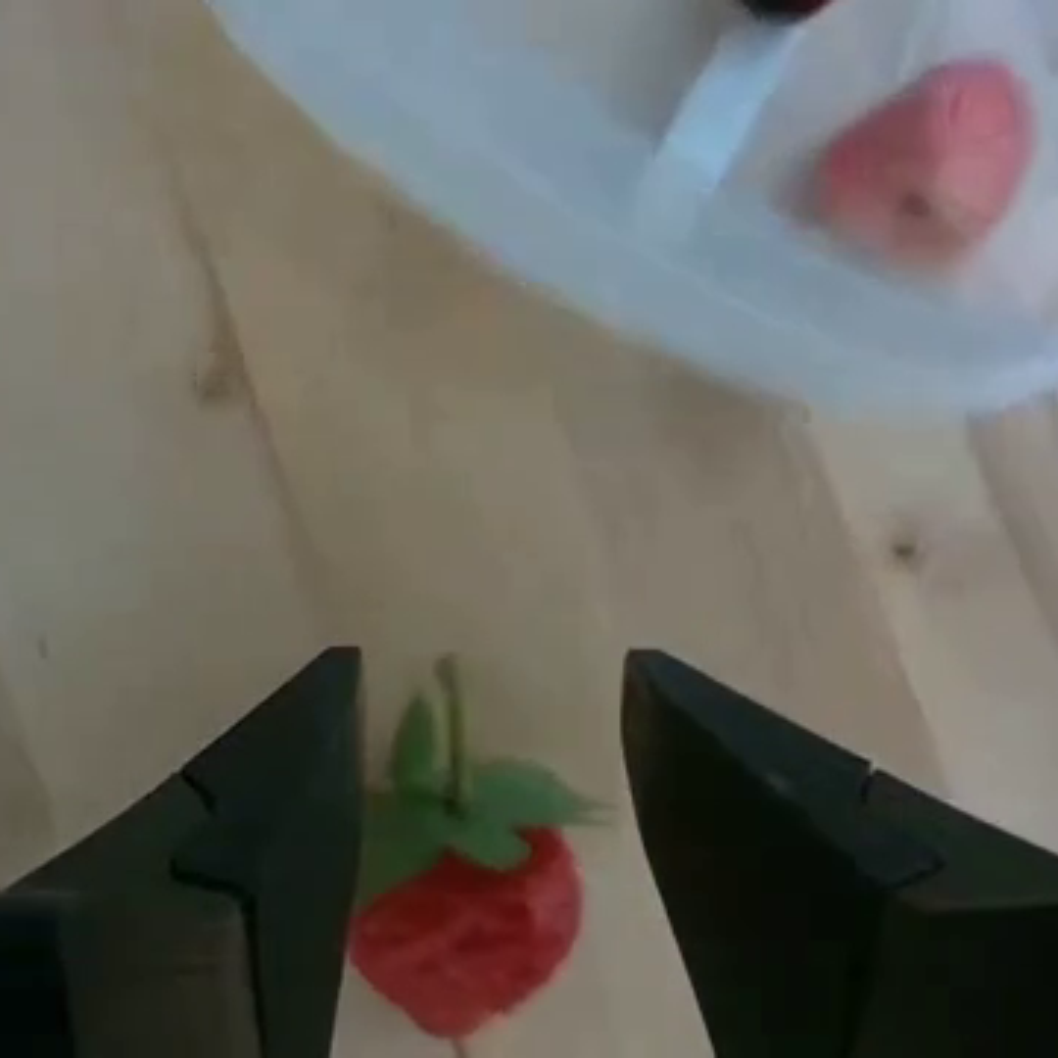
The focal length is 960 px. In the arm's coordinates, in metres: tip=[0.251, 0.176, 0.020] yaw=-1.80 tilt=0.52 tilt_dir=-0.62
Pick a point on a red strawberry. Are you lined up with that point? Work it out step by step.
Red strawberry: at (471, 903)
Going straight down, the gripper lands at: (440, 675)
Offset right in the picture ≈ 0.000 m
Offset up in the picture ≈ -0.029 m
Picture right, in the arm's axes = (cos(yaw), sin(yaw)) = (cos(-1.80), sin(-1.80)) = (-0.227, -0.974)
Picture up, in the arm's axes = (-sin(yaw), cos(yaw)) = (0.974, -0.227)
Move = offset right · picture right + offset up · picture up = 0.000 · (-0.227, -0.974) + (-0.029) · (0.974, -0.227) = (-0.028, 0.007) m
New position = tip + move = (0.251, 0.176) + (-0.028, 0.007) = (0.223, 0.183) m
Distance to move = √((-0.028)² + 0.007²) = 0.029 m
Lined up (within 0.02 m)? 0.029 ≥ 0.02, so no
